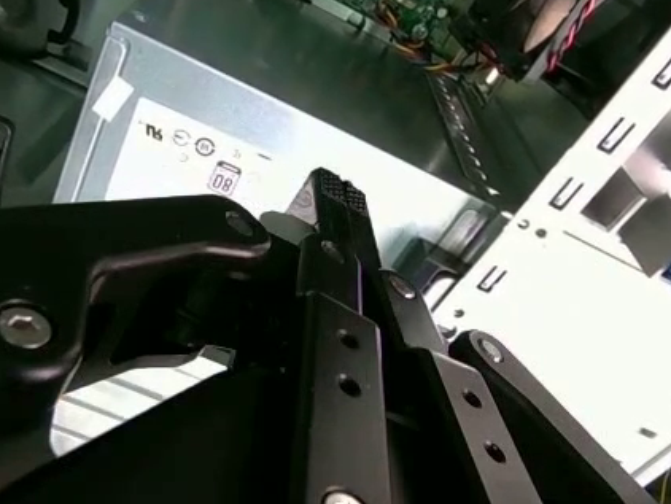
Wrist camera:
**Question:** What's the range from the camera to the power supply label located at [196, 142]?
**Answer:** 20.5 cm

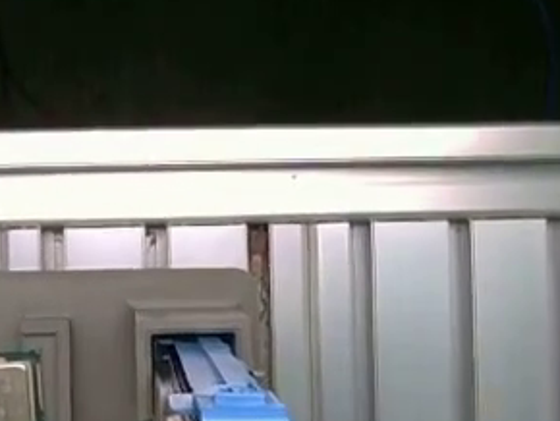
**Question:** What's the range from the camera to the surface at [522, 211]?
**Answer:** 32.0 cm

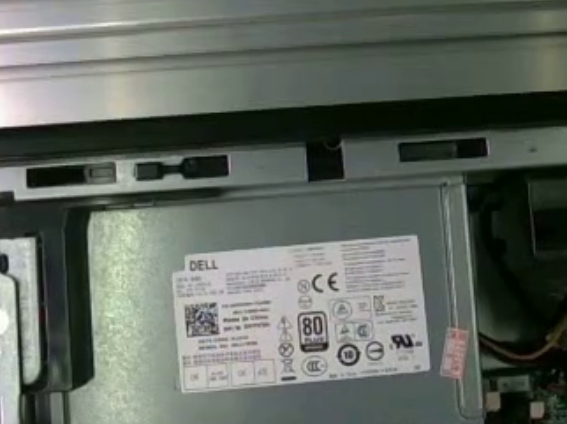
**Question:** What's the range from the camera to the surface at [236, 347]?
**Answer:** 21.5 cm

